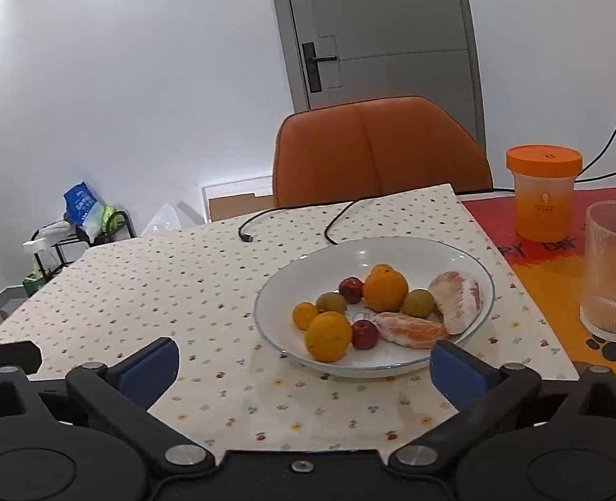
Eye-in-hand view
From where the camera sits, does the point at (517, 399) lie nearer than the point at (64, 227)? yes
The point at (14, 120) or the point at (611, 382), which one's closer? the point at (611, 382)
Measure how far the point at (14, 120) and the point at (301, 139) are from each other. 213.7cm
In this picture, how far from the camera is the point at (500, 424)? 6.6cm
